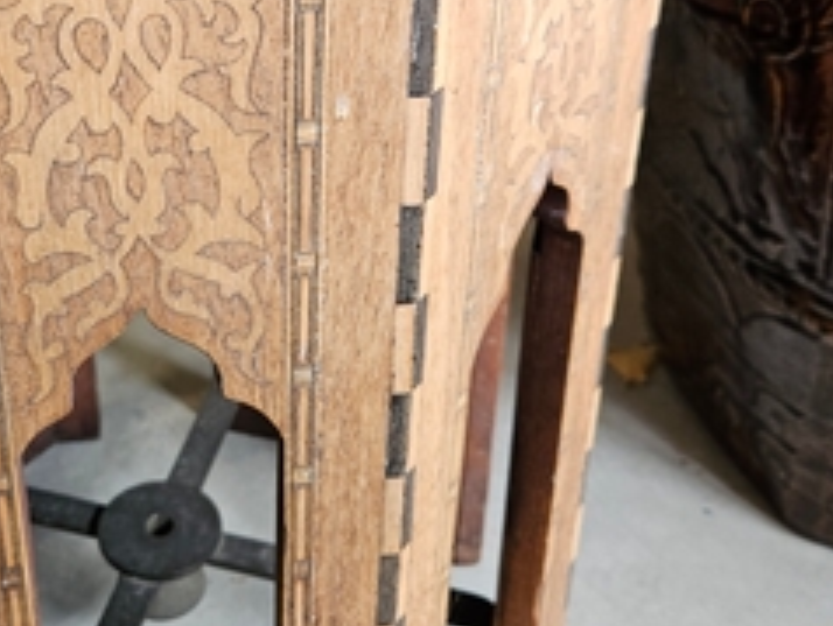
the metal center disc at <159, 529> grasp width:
6.2 cm
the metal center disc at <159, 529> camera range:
94.6 cm
